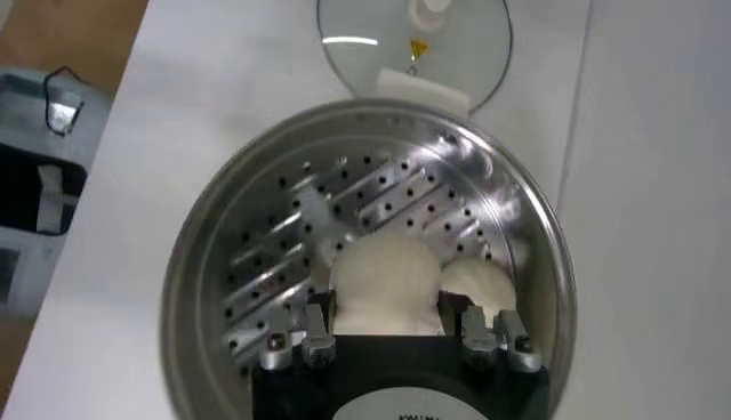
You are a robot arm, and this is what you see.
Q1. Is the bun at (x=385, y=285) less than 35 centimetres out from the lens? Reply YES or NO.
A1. YES

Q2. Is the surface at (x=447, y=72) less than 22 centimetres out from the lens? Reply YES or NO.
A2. NO

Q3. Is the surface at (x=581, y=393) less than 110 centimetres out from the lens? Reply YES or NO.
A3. YES

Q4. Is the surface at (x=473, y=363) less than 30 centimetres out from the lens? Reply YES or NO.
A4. YES

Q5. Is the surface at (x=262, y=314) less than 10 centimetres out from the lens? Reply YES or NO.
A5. NO

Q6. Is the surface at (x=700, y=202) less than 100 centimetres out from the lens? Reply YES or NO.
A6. YES

